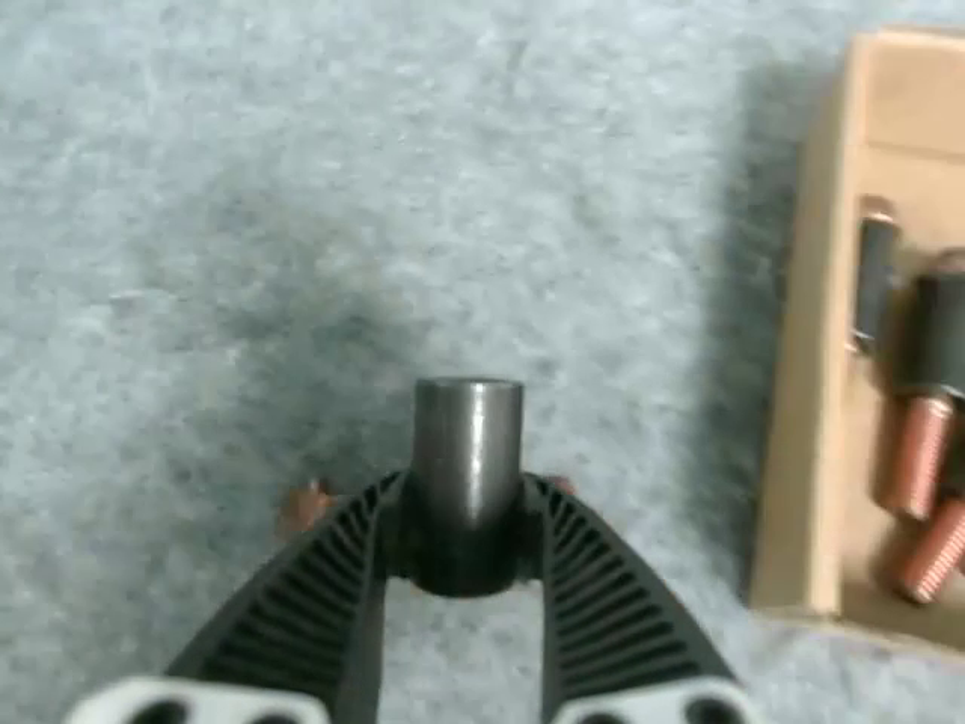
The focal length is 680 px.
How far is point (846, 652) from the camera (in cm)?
16.2
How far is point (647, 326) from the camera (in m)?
0.193
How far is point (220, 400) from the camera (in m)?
0.189
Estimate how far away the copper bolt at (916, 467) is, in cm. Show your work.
True size ~ 3.1 cm
Edge pixels: (905, 515), (935, 395)
Size in pixels = sqrt((935 - 905)**2 + (515 - 395)**2) = 124 px
Distance from the camera = focal length * true size / size in pixels = 680 * 3.1 / 124 = 17.0 cm
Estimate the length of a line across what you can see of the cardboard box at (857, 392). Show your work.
True size ~ 14.7 cm
Edge pixels: (857, 38), (857, 629)
Size in pixels = 629 - 38 = 591 px
